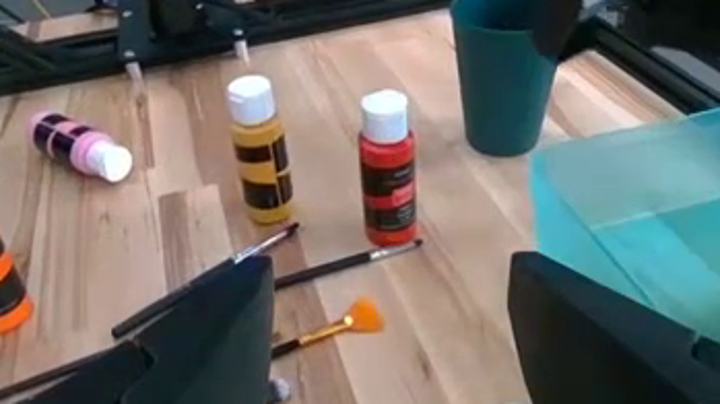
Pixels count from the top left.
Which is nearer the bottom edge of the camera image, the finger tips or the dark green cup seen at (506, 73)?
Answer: the finger tips
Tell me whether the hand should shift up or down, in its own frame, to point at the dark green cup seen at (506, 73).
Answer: down
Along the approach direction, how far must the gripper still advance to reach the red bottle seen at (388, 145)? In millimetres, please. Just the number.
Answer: 270
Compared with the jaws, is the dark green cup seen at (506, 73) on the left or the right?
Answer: right
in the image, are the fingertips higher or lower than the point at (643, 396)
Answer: higher
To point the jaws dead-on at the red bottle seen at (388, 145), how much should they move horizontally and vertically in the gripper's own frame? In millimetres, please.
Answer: right 17 / down 71
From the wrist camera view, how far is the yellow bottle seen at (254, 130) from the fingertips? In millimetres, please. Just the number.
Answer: 315
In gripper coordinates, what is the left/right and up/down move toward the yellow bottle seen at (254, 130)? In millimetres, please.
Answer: left 64 / down 71
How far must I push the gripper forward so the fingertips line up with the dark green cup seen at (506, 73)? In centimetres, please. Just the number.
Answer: 34.6
